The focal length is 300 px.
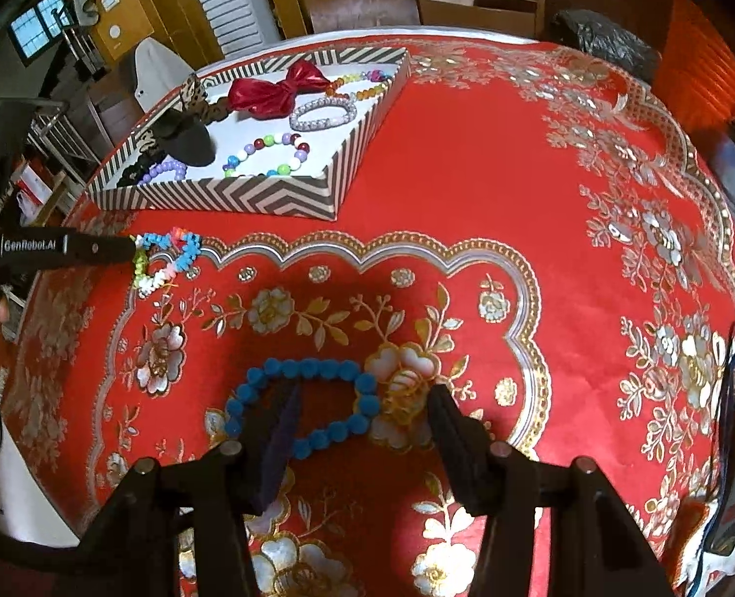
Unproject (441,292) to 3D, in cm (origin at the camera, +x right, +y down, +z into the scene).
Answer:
(3.7, -0.3, 14.7)

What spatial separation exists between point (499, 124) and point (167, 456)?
1.107ft

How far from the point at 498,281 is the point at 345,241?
0.087 meters

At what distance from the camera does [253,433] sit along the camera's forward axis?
0.082 m

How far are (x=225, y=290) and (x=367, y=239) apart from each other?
3.49 inches

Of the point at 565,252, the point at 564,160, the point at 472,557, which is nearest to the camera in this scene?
the point at 472,557

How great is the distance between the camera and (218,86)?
12.26 inches

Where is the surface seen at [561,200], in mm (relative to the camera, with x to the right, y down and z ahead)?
(131, -67, 166)

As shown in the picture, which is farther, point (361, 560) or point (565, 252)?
point (565, 252)

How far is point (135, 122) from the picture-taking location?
717mm

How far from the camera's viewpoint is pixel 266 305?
158mm

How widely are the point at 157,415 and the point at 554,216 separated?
27.2 centimetres

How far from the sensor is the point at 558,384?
0.118 m

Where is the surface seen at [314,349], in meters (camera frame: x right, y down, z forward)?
(-0.026, 0.025, 0.143)

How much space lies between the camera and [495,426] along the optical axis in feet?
0.379

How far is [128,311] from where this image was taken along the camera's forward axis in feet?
0.569

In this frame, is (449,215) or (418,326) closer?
(418,326)

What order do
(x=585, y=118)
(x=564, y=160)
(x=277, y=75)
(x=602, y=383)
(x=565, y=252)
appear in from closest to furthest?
(x=602, y=383)
(x=565, y=252)
(x=564, y=160)
(x=585, y=118)
(x=277, y=75)

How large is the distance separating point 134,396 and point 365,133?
229mm

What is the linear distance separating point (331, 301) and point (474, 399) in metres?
0.084

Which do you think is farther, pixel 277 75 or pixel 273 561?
pixel 277 75

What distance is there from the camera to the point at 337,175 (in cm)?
15.9

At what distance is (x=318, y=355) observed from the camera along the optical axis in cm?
14.1
